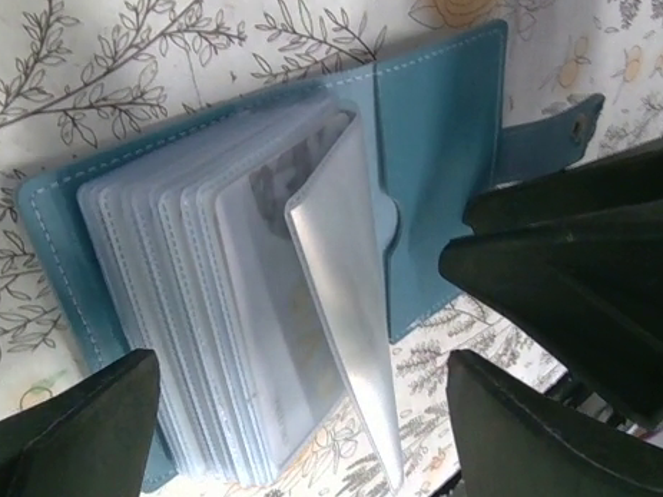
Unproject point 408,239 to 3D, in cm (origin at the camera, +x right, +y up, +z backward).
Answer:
(2.6, 0.3, -21.1)

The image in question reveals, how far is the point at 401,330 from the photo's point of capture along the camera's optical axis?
0.745 feet

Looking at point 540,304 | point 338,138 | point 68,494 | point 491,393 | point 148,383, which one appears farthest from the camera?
point 540,304

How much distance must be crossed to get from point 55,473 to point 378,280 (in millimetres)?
95

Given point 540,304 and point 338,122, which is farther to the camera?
point 540,304

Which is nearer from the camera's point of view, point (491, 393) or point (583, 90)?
point (491, 393)

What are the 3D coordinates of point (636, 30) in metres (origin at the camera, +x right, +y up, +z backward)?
(0.128, 0.091, -0.265)

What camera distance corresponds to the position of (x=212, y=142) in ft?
0.49

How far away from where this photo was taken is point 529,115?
24.1cm

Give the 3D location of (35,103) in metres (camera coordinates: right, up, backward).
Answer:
(-0.064, 0.031, -0.132)

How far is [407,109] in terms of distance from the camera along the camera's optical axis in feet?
0.63

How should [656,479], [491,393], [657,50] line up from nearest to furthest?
[656,479] → [491,393] → [657,50]

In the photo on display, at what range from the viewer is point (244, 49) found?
158mm

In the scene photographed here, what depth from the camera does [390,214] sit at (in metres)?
0.20

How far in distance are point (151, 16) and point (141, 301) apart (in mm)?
65

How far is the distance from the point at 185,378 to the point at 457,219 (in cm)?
12.1

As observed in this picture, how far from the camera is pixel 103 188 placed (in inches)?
5.30

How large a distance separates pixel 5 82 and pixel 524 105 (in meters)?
0.18

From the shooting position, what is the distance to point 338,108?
6.53 inches

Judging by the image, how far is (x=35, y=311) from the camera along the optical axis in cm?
14.7

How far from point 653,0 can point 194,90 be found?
0.21m

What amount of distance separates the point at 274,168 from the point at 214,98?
0.03m

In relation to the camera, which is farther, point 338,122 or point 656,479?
point 338,122
